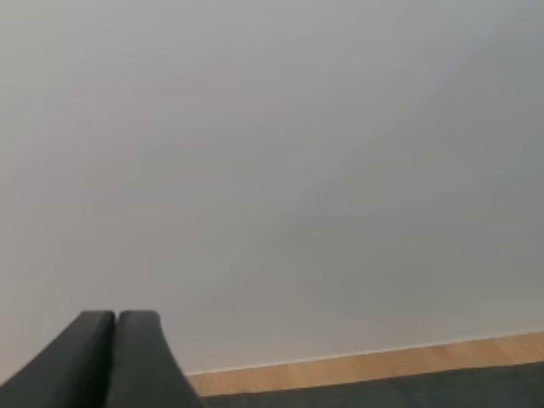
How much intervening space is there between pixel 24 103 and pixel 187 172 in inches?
5.31

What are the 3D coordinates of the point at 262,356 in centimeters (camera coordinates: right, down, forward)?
(-1.0, 13.6, 59.0)

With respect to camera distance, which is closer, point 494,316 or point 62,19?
point 62,19

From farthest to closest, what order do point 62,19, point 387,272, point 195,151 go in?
point 387,272 > point 195,151 > point 62,19

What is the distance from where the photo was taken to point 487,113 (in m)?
0.522

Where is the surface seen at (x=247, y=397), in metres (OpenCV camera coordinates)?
(-0.022, 0.161, 0.553)

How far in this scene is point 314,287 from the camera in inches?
22.35

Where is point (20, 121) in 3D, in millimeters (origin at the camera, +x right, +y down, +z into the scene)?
(-190, -62, 473)

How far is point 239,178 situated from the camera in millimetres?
517

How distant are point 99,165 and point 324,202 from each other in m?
0.182

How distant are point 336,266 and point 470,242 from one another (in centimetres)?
11.2

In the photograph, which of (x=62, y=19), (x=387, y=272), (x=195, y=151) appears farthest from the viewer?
(x=387, y=272)

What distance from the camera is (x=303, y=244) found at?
549 millimetres

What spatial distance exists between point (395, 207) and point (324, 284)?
0.089 meters

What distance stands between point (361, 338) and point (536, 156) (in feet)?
0.687

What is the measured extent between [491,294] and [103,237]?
335 mm

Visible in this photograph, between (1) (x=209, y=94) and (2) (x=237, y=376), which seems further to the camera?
(2) (x=237, y=376)

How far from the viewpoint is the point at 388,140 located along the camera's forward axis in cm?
52.0

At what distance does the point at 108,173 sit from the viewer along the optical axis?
50.0 centimetres

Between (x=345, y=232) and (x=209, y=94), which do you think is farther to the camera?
(x=345, y=232)

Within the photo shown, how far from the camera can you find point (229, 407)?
0.543 metres

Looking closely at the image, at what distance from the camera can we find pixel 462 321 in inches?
23.61

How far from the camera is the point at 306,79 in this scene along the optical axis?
0.491m
